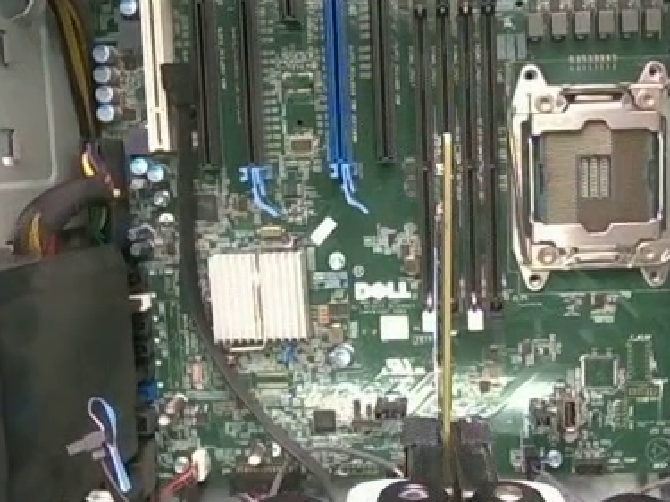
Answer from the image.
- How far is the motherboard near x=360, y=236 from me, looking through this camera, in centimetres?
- approximately 33.3 centimetres
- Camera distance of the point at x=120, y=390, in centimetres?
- approximately 31.8 centimetres
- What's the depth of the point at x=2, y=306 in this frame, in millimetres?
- approximately 243 millimetres
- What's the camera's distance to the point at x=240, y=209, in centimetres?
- approximately 34.0 centimetres
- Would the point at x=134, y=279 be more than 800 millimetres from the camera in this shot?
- no
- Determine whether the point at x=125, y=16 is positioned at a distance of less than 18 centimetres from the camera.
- no
